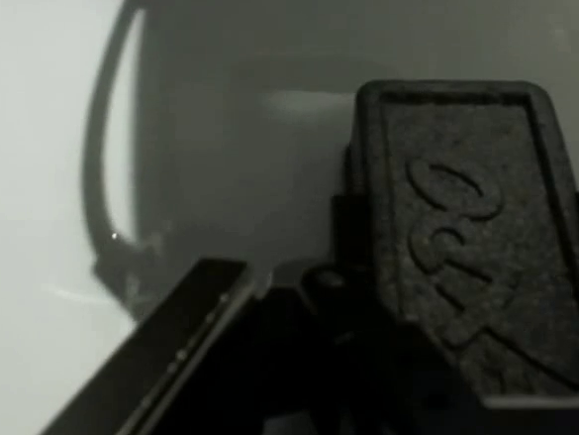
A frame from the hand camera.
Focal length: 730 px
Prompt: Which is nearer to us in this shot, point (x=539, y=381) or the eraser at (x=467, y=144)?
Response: point (x=539, y=381)

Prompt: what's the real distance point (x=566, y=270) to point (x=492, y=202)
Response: 22mm

